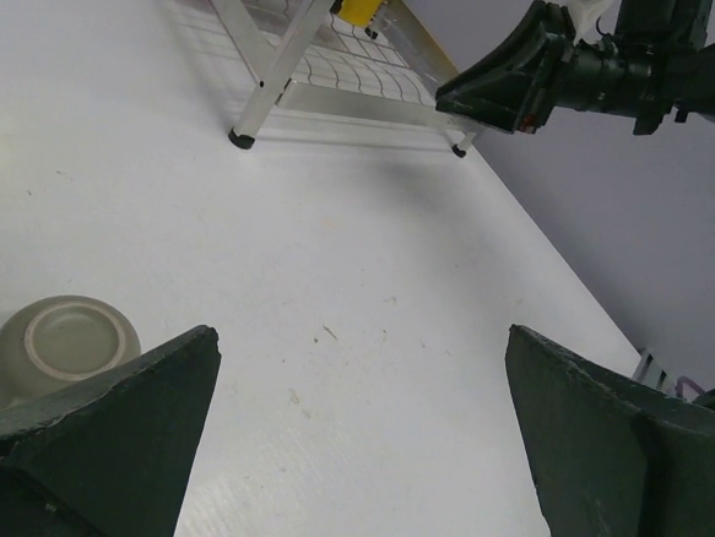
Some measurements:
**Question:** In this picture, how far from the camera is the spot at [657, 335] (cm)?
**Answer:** 70.9 cm

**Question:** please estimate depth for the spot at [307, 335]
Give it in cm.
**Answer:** 36.2 cm

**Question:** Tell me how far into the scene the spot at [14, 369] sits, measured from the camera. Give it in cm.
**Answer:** 20.1 cm

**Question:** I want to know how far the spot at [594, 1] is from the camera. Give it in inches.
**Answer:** 14.8 in

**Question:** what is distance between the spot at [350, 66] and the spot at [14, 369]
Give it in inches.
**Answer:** 23.6 in

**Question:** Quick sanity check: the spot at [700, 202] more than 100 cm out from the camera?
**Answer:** No

